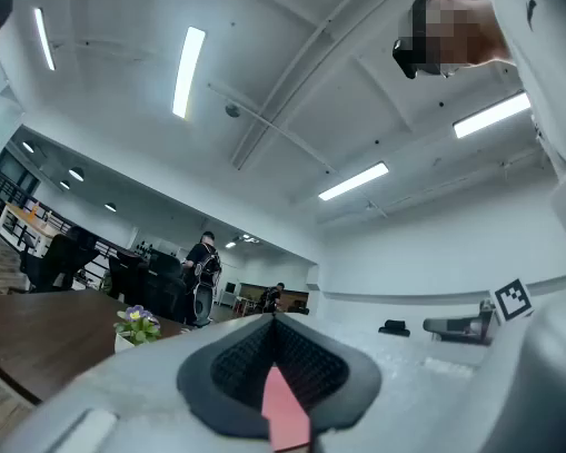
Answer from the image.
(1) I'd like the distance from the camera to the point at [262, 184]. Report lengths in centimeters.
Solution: 357.4 cm
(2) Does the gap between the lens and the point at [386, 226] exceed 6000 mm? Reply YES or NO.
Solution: NO
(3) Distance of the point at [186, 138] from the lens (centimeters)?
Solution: 276.2 cm
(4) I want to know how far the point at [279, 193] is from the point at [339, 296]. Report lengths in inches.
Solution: 102.9 in
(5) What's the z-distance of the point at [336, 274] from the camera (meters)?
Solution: 3.591 m
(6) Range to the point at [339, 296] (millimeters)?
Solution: 3361 mm
